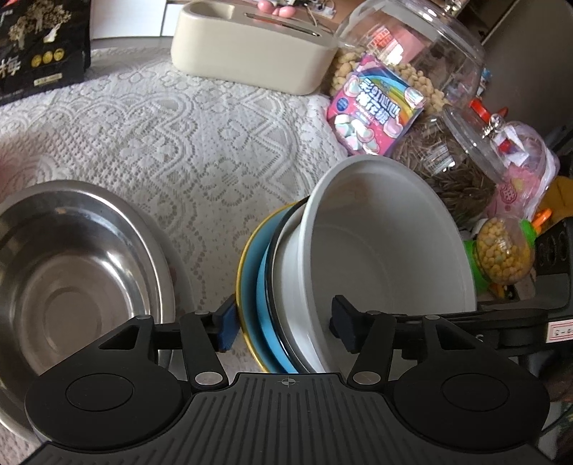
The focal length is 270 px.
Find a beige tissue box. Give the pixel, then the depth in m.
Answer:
[258, 54], 0.307 m

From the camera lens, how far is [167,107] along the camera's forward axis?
0.923 feet

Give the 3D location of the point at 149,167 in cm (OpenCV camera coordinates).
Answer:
(-13.7, -6.8, 23.5)

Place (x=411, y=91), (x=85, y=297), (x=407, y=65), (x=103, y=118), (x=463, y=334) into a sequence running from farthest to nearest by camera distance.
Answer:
(x=407, y=65), (x=411, y=91), (x=103, y=118), (x=85, y=297), (x=463, y=334)

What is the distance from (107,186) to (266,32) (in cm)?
27.2

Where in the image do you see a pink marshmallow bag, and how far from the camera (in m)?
(376, 107), 0.327 m

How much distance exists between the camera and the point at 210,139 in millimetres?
281

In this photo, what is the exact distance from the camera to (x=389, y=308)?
0.611 ft

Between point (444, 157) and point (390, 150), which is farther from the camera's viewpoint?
point (390, 150)

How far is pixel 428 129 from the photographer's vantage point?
0.29m

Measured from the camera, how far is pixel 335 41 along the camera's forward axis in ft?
1.11

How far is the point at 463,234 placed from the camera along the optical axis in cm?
30.7

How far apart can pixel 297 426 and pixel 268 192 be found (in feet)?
0.80

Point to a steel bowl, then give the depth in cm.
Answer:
[72, 272], 15.7 cm

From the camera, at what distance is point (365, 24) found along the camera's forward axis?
0.32 meters

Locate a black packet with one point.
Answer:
(39,47)

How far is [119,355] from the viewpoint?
0.06 m

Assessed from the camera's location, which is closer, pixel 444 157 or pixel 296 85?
pixel 444 157

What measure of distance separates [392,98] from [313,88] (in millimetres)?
136

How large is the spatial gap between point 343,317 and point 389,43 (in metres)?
0.42

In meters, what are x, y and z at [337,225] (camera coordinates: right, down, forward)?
(0.034, -0.007, 0.179)

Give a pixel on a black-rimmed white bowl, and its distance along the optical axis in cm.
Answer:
(277,286), 11.3 cm
